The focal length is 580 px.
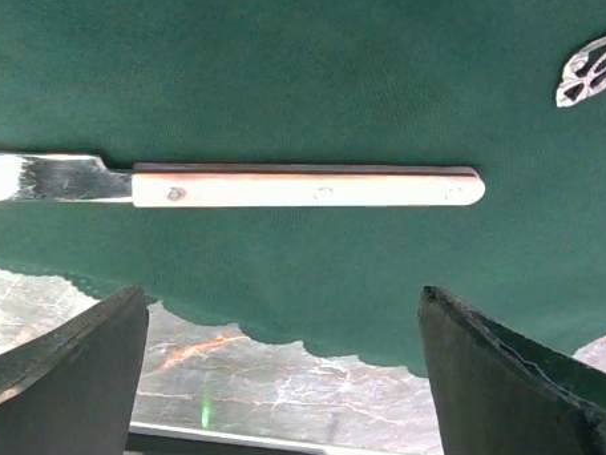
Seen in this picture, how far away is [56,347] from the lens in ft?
0.324

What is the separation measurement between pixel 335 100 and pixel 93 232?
3.45 inches

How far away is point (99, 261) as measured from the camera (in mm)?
195

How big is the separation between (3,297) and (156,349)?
71mm

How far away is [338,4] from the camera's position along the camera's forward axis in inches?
5.55

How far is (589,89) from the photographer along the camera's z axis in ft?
0.590

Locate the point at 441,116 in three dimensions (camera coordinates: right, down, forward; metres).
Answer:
(0.042, -0.034, 0.177)

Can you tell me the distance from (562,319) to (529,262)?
7.2 centimetres

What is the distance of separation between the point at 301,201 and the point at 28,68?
0.087 m

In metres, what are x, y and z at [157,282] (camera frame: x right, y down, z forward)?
(-0.054, 0.020, 0.211)

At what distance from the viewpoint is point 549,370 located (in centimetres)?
9.0

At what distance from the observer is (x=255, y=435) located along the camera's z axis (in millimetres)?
351

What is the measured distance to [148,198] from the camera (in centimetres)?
17.2

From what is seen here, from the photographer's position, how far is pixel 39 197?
16.6 centimetres

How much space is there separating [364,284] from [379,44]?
11.4cm

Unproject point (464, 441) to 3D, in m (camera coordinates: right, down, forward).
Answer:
(0.032, 0.042, 0.113)

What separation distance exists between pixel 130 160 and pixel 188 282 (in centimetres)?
6.5

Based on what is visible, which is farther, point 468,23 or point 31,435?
point 468,23

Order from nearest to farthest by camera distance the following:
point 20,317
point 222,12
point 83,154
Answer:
point 222,12
point 83,154
point 20,317

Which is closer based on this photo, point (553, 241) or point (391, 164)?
point (391, 164)

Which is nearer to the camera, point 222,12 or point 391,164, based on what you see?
point 222,12

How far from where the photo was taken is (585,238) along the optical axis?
24.9cm

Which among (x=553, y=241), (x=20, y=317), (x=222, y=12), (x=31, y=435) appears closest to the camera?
(x=31, y=435)
